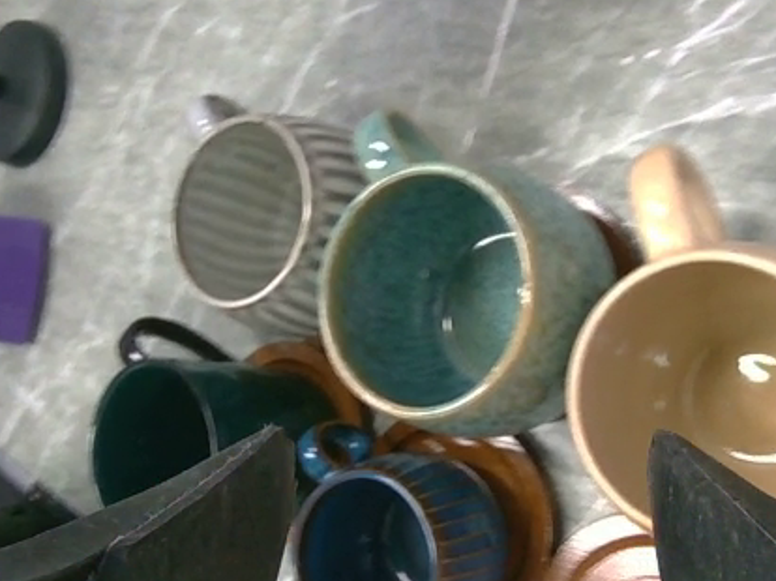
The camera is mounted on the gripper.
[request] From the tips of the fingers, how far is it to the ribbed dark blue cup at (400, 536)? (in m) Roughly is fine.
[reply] My estimate: 0.22 metres.
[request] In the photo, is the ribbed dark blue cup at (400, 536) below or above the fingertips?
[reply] In the photo, the ribbed dark blue cup at (400, 536) is below the fingertips.
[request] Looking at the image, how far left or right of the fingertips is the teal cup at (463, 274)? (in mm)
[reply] 11 millimetres left or so.
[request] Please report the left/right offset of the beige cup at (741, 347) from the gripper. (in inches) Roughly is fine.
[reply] Roughly 4 inches right.
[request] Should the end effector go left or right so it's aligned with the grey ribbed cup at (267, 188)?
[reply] I'd say left.
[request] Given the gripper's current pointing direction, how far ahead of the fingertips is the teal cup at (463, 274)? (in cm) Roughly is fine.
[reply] Something like 16 centimetres.
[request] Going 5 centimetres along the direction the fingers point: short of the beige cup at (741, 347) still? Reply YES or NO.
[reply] YES
